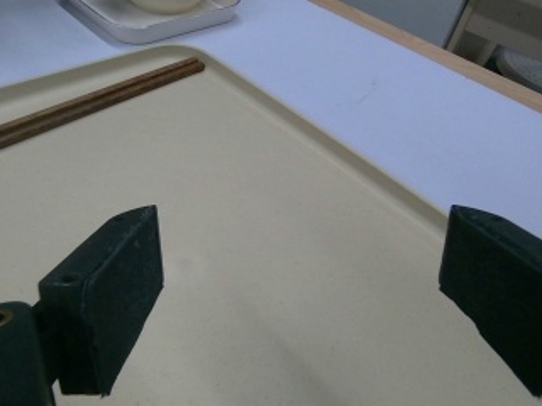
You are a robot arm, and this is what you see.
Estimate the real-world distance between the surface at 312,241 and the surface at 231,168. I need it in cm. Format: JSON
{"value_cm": 7.3}
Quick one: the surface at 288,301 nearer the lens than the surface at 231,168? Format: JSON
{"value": true}
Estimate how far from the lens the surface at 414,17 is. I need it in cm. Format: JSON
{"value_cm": 133.5}
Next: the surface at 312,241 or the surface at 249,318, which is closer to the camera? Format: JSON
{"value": "surface at 249,318"}
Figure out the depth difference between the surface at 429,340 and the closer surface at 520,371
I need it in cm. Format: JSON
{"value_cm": 10.2}
